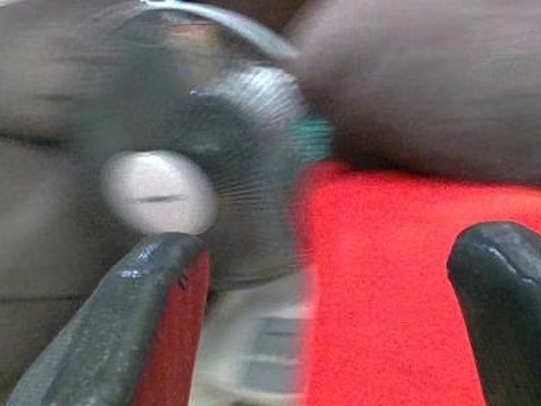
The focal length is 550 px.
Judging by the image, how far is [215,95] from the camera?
0.568 meters

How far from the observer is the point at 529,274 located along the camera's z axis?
7.5 cm

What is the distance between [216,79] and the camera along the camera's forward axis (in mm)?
569

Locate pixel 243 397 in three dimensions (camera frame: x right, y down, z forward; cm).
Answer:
(-4.1, 29.5, 81.4)

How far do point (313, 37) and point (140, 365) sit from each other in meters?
0.375

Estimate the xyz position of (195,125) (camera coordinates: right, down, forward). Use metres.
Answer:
(-0.076, -0.079, 0.557)

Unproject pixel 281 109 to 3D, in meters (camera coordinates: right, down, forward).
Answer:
(0.012, -0.097, 0.566)

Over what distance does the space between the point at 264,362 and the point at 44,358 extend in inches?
30.15

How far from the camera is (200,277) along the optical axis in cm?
9.5

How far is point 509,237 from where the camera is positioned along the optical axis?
0.286 feet

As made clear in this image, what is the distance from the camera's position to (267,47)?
1.791 feet

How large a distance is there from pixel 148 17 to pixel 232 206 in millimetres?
214

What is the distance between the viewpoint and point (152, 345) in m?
0.065

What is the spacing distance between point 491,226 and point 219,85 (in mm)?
500

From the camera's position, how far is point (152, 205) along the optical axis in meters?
0.630

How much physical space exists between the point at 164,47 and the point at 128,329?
54.1cm

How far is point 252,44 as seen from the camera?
54.6cm

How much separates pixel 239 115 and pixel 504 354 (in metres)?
0.505
